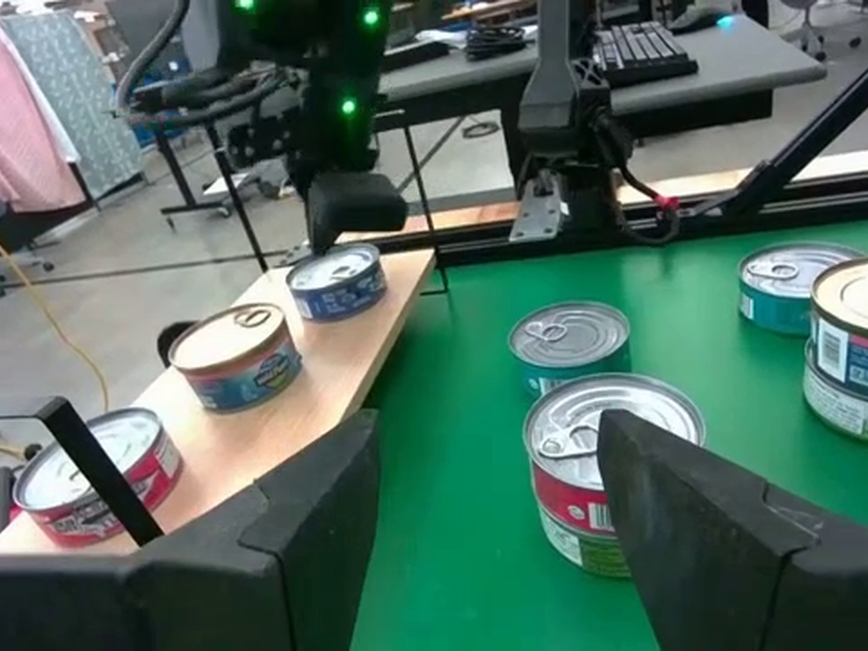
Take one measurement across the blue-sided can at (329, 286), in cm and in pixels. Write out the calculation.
True size: about 7.8 cm
Edges: (295, 301), (380, 266)
Size in pixels = sqrt((380 - 295)^2 + (301 - 266)^2) = 92 px
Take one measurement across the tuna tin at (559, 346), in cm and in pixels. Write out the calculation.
True size: about 7.8 cm
Edges: (520, 357), (628, 327)
Size in pixels = sqrt((628 - 520)^2 + (357 - 327)^2) = 112 px
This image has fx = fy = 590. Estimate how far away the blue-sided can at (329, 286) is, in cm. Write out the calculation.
Depth = focal length * true size / size in pixels = 590 * 7.8 / 92 = 50.0 cm
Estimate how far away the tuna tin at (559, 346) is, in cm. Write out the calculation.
Depth = focal length * true size / size in pixels = 590 * 7.8 / 112 = 41.1 cm
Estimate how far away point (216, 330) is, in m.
0.437
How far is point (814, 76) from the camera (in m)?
0.755
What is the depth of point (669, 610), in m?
0.080
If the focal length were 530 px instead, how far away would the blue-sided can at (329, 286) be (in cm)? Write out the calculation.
Depth = focal length * true size / size in pixels = 530 * 7.8 / 92 = 44.9 cm
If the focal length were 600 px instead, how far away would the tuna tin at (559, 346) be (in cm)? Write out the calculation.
Depth = focal length * true size / size in pixels = 600 * 7.8 / 112 = 41.8 cm
